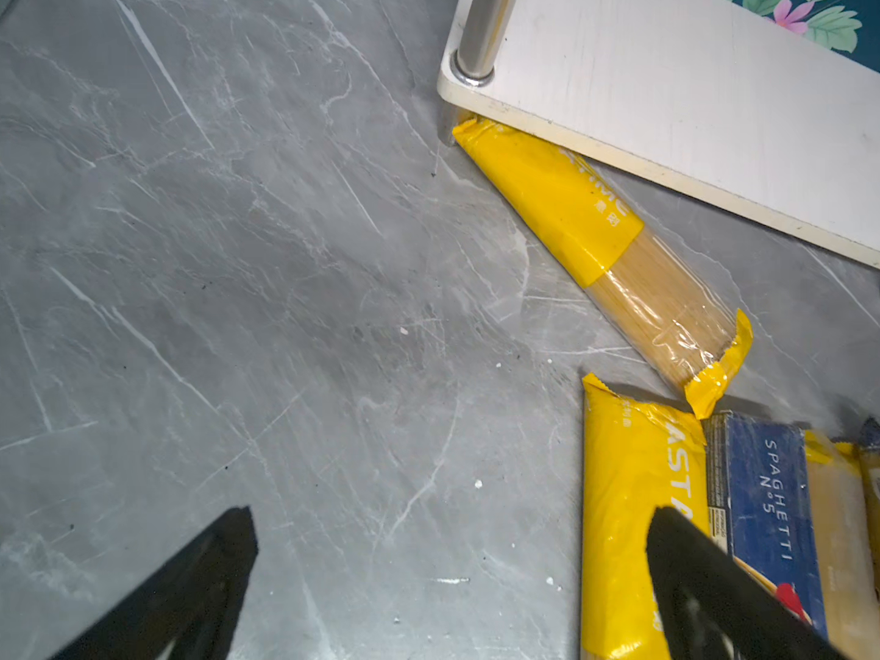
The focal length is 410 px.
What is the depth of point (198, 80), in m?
0.295
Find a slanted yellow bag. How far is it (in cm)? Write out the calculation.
Pixel: (691, 338)
Edges: (575, 278), (640, 219)
Span in pixels = √((640 − 575)² + (278 − 219)²) = 88 px
True span ≈ 6.7 cm
Distance from the camera = focal length × true span / span in pixels = 410 × 6.7 / 88 = 31.2 cm
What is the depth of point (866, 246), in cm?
31.7
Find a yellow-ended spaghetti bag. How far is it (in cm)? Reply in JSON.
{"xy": [643, 440], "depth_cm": 27.0}
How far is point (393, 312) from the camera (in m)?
0.280
